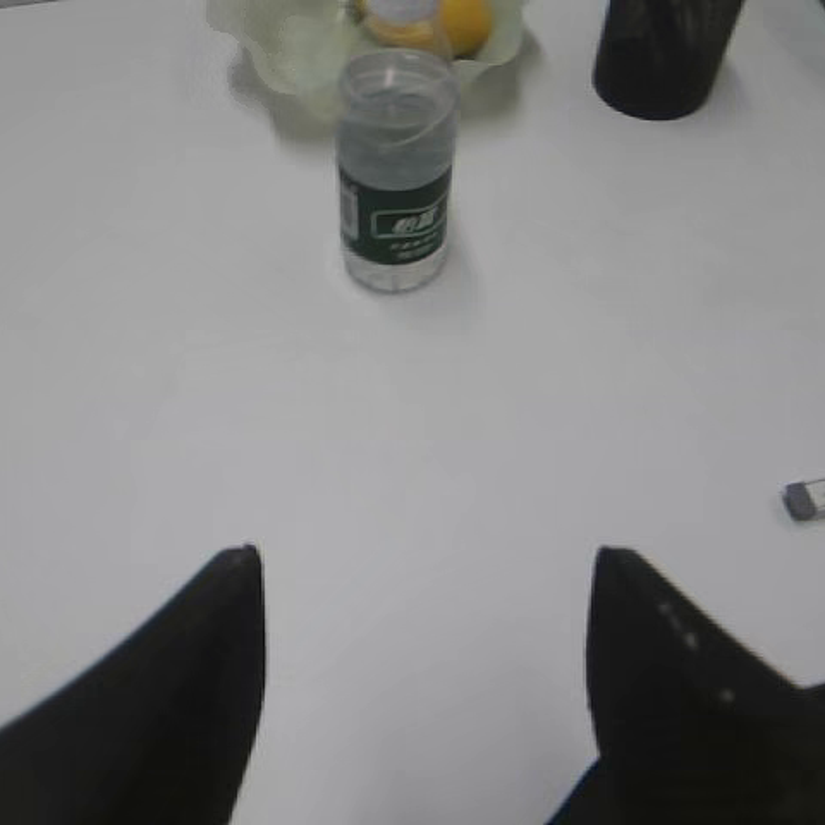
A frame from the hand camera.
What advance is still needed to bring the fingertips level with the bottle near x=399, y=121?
29.2 centimeters

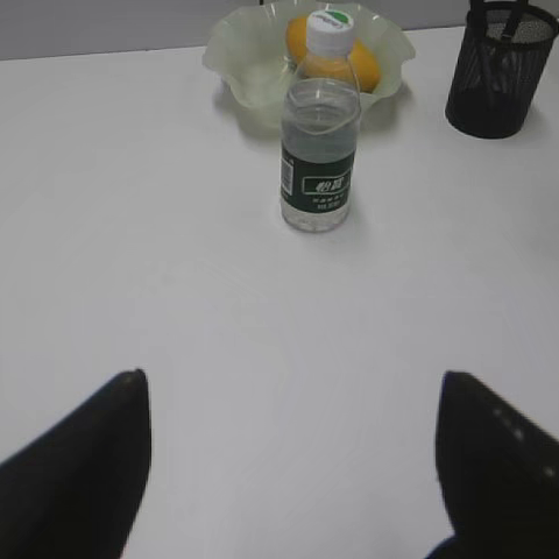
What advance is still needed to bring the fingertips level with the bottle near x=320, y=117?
31.3 centimeters

